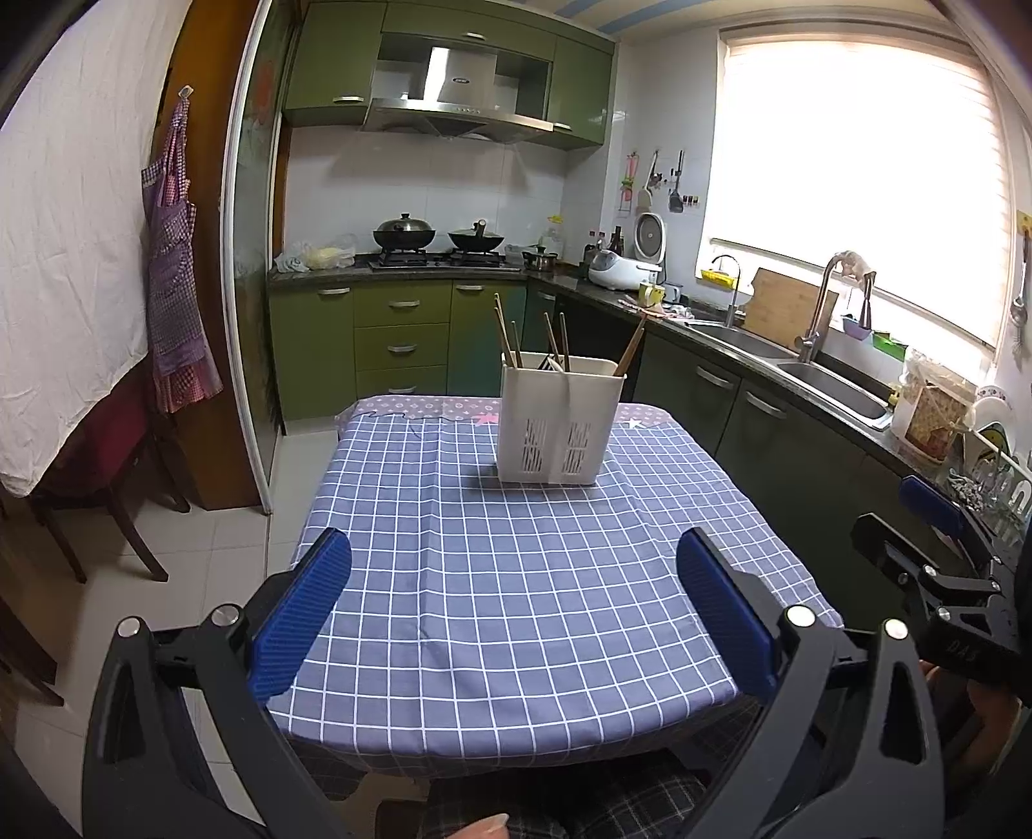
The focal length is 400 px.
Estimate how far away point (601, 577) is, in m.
0.38
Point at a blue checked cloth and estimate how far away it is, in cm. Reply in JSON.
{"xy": [514, 625], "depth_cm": 32.3}
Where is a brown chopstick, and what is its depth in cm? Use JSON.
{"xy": [621, 368], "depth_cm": 46.1}
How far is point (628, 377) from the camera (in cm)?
139.1
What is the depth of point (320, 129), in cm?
157.0
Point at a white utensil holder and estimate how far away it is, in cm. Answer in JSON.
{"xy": [556, 417], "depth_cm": 47.2}
